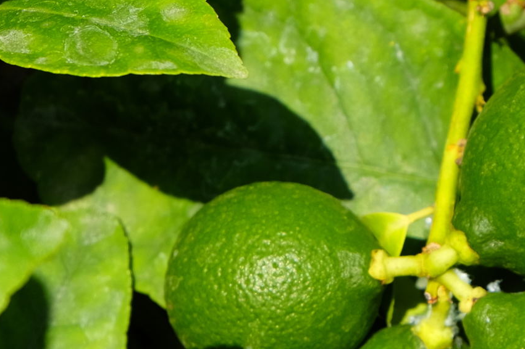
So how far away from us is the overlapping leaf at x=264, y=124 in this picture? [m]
Its depth is about 0.312 m.

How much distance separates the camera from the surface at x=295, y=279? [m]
Approximately 0.279 m.

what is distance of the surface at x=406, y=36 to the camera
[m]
Estimated at 0.315 m.

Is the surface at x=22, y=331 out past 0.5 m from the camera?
no

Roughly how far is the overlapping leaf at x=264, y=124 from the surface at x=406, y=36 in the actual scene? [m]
That's roughly 0.034 m.

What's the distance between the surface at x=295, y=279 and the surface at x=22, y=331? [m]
approx 0.055 m

